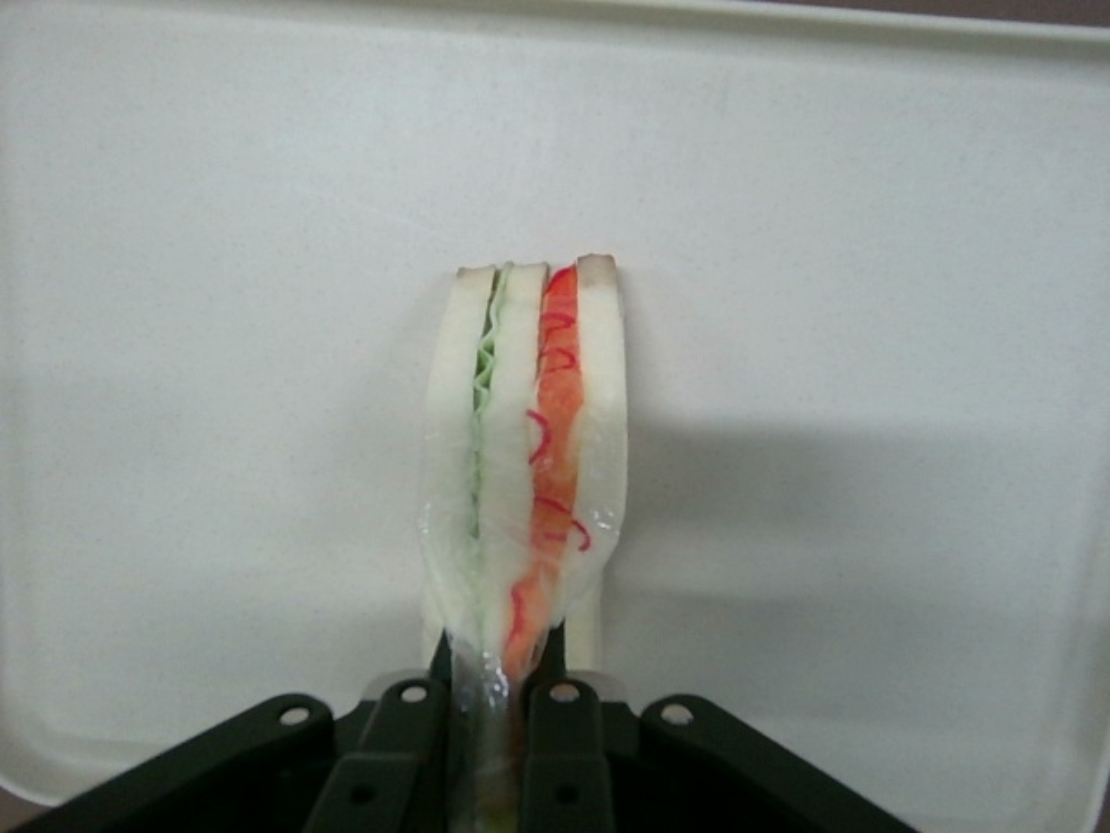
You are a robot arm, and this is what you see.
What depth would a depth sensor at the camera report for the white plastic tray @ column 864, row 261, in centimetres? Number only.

20.2

